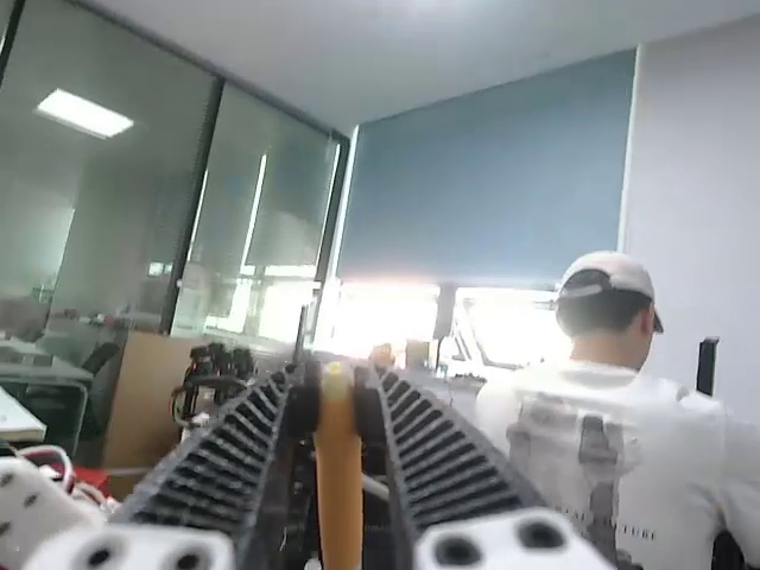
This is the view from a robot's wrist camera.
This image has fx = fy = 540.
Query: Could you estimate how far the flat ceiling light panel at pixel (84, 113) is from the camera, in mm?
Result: Approximately 2540 millimetres.
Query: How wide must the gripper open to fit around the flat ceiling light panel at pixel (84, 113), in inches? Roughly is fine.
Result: Approximately 6 inches.
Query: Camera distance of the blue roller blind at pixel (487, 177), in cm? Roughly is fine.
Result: Approximately 259 centimetres.
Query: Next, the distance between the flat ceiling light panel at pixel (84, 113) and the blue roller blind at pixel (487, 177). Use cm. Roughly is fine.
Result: Approximately 192 centimetres.
